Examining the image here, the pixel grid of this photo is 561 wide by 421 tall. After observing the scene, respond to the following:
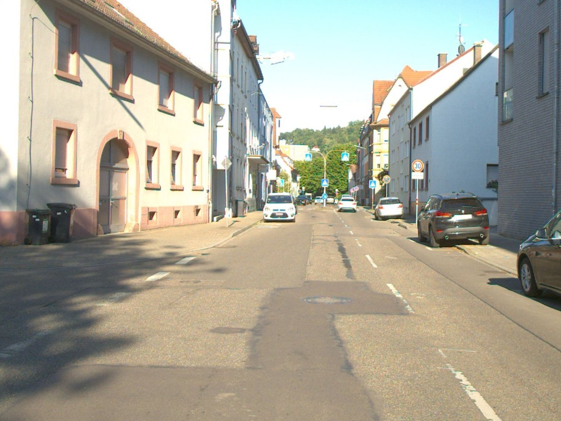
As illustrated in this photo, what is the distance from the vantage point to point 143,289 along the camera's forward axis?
11.2m

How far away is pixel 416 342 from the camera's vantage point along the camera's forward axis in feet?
23.9

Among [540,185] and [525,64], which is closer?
[540,185]

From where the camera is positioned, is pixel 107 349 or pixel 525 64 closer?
pixel 107 349

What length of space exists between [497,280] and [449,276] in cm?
95

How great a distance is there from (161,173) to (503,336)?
21296 mm

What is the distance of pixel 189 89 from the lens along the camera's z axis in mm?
30369

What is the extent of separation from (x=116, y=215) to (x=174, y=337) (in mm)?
17697

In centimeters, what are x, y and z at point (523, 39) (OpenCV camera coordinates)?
(849, -568, 2308)

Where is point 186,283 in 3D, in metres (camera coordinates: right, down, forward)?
(-1.66, 1.23, 12.07)

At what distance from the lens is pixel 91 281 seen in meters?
12.1

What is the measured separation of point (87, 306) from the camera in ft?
31.1

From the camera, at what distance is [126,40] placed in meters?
24.0

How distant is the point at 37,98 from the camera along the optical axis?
18.8 m

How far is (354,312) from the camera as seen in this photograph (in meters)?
8.95

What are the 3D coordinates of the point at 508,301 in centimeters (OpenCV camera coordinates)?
(354, 134, 1036)

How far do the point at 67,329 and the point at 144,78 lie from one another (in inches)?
744

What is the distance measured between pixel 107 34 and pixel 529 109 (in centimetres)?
1435

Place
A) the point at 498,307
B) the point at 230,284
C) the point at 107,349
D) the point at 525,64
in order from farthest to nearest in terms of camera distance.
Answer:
the point at 525,64 > the point at 230,284 > the point at 498,307 > the point at 107,349

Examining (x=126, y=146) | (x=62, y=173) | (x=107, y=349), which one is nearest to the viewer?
(x=107, y=349)

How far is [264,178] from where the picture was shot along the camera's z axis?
225 feet

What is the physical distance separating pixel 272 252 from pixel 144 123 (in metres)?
9.96

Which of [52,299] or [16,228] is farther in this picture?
[16,228]
